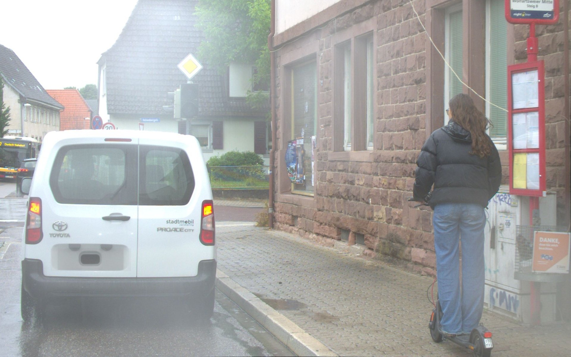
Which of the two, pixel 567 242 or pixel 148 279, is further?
pixel 148 279

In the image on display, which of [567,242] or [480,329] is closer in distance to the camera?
[480,329]

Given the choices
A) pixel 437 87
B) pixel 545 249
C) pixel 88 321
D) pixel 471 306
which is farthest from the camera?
pixel 437 87

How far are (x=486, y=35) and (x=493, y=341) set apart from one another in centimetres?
427

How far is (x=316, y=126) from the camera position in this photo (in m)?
18.3

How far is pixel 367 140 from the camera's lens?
14.7 metres

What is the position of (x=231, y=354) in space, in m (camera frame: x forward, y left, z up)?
(8.54, 0.44, -1.50)

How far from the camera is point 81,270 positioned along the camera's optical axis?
877 centimetres

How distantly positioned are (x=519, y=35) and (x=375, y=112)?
17.2ft

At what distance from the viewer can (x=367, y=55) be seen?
14.6 m

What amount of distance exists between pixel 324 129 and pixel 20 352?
9.57m

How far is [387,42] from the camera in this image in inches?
530

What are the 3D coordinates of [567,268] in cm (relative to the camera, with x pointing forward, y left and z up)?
(794, -221, -73)

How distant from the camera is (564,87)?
8.66 meters

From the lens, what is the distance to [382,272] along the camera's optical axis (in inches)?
494

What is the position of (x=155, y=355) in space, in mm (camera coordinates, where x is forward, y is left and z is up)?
(8570, 1080, -1506)

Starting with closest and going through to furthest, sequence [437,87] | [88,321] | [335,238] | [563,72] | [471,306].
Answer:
[471,306]
[563,72]
[88,321]
[437,87]
[335,238]

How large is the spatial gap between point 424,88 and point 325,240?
515 centimetres

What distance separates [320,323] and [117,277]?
183cm

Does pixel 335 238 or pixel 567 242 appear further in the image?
pixel 335 238

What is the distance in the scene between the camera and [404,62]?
41.4 feet

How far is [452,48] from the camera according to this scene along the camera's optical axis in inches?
454

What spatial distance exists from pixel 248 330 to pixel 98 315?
4.29 ft
